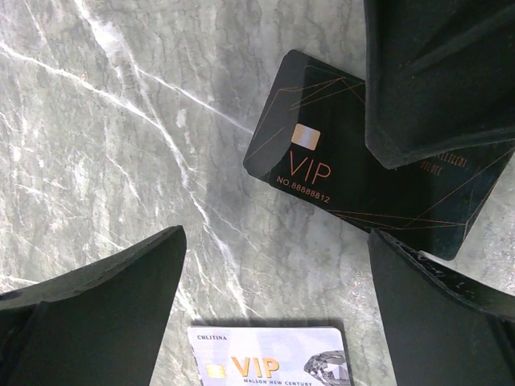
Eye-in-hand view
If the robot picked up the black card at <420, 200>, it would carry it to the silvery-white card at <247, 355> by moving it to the left in the frame.
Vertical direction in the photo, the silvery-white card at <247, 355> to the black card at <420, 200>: up.
